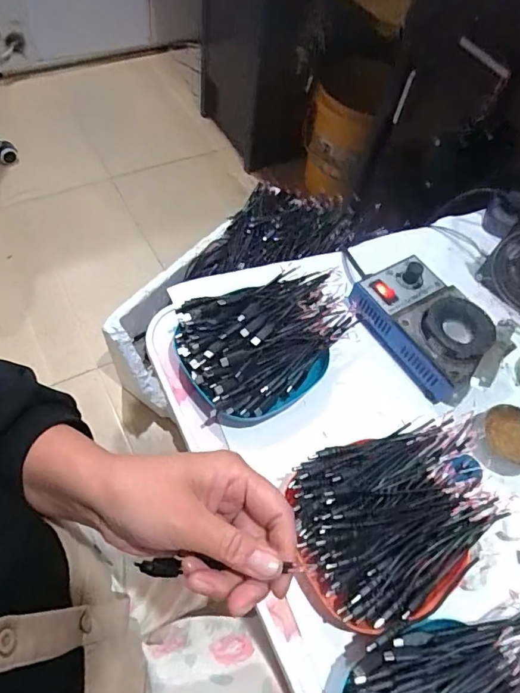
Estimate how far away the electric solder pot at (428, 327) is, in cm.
51.5
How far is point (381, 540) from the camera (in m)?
0.370
